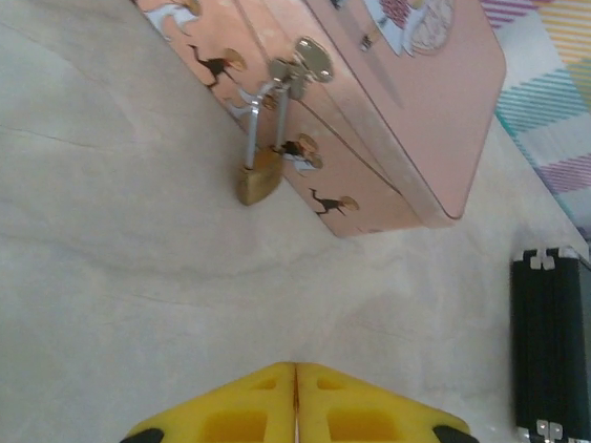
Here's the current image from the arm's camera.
1. Under 10 centimeters from the camera, the surface at (x=455, y=87)?
A) No
B) Yes
A
2. For this image, determine the depth of the surface at (x=81, y=392).
A) 2.7 centimeters
B) 9.2 centimeters
C) 5.0 centimeters
D) 16.9 centimeters
D
3. Estimate the real-world distance between the surface at (x=556, y=419) and the surface at (x=546, y=201).
A) 11.6 centimeters
B) 6.9 centimeters
C) 32.7 centimeters
D) 19.5 centimeters
C
4. Please tell me the depth of the surface at (x=556, y=419) as seen from the camera.
A) 80.0 centimeters
B) 39.3 centimeters
B
5. Can you tell how far the surface at (x=332, y=102) is from the camera?
A) 41.7 centimeters
B) 19.7 centimeters
C) 9.3 centimeters
B
6. Depth check: which is nearer the camera, the surface at (x=509, y=440) or the surface at (x=120, y=211)?
A) the surface at (x=120, y=211)
B) the surface at (x=509, y=440)
A
7. What is the distance between the surface at (x=81, y=392) and the surface at (x=455, y=87), measured point to point?
A) 17.0 centimeters
B) 7.6 centimeters
C) 25.5 centimeters
D) 11.4 centimeters
C
8. How far off is the surface at (x=546, y=201) from whoever took this picture?
A) 130.6 centimeters
B) 60.4 centimeters
B
